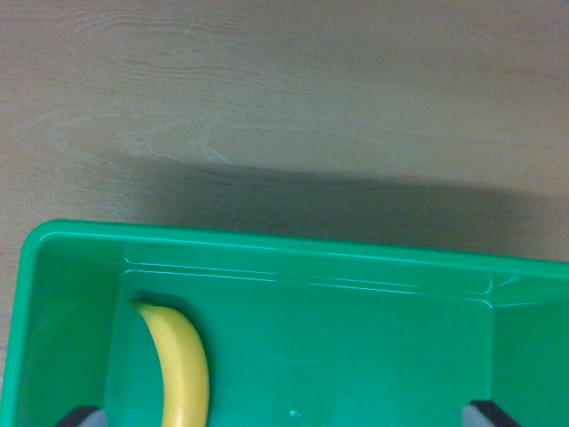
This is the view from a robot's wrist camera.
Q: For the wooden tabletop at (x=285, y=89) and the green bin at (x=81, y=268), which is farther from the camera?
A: The wooden tabletop is further away.
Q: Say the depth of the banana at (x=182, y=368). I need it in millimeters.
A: That's 460mm.
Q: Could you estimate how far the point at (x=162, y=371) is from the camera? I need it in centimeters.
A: That's 49.3cm.
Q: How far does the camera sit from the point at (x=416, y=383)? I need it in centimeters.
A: That's 49.3cm.
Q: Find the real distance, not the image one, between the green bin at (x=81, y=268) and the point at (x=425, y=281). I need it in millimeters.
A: Somewhere around 282mm.
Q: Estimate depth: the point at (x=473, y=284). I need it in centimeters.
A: The depth is 46.8cm.
